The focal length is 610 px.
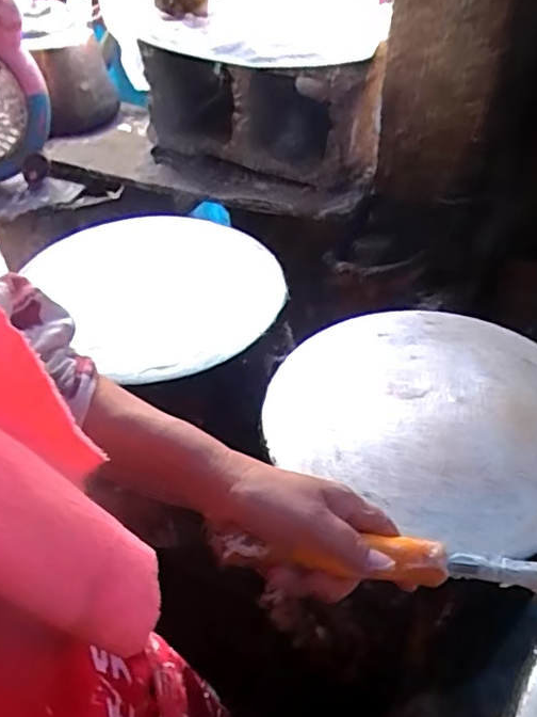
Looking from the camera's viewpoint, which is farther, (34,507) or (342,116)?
(342,116)

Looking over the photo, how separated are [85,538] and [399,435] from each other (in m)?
0.450

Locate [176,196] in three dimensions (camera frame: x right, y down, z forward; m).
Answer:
(-0.159, -0.278, 1.108)

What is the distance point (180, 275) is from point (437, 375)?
0.455 meters

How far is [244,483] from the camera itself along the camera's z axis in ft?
1.209

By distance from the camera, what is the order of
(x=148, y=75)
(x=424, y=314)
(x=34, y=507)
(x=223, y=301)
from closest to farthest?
(x=34, y=507), (x=424, y=314), (x=223, y=301), (x=148, y=75)

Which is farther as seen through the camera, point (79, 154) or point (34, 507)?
point (79, 154)

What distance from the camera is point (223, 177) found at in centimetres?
111.6

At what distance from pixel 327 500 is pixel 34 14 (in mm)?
1175

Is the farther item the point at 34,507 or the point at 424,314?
the point at 424,314

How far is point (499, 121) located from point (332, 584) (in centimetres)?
81.8

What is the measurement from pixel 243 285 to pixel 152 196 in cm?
29.0

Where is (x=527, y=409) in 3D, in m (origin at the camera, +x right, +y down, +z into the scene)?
(0.295, 0.058, 0.680)

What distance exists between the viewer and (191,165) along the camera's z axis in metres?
1.139

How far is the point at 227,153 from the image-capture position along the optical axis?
1113 millimetres

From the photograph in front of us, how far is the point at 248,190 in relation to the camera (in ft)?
3.552

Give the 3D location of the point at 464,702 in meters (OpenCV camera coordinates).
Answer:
(0.293, 0.515, 0.864)

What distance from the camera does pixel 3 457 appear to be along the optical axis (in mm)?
236

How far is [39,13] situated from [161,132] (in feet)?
1.042

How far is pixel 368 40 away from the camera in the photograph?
106.2cm

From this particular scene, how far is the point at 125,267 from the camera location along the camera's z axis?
1.017 metres

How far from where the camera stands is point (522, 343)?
779mm

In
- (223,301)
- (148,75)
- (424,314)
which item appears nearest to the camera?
(424,314)
